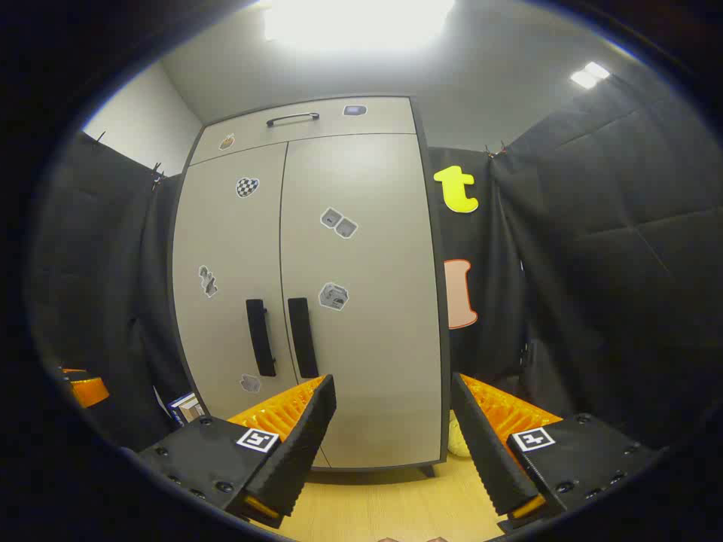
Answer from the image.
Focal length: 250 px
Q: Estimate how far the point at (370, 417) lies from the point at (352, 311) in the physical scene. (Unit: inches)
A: 8.8
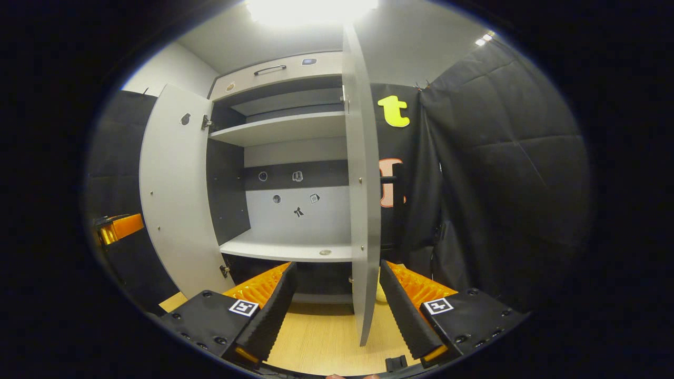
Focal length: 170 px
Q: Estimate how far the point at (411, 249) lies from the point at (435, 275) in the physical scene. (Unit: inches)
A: 11.3
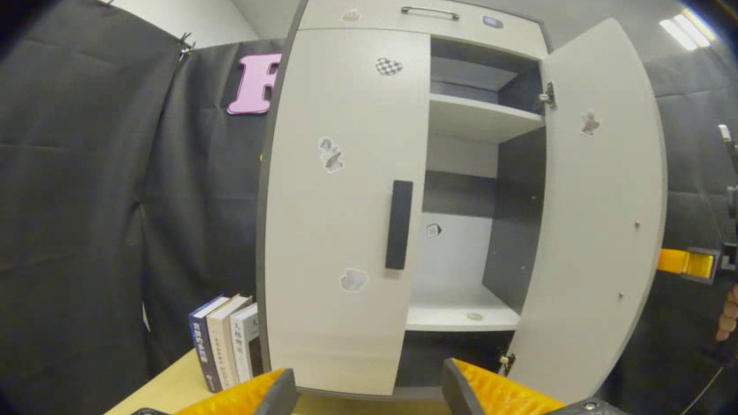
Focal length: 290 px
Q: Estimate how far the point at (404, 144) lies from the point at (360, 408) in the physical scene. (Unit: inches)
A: 27.7
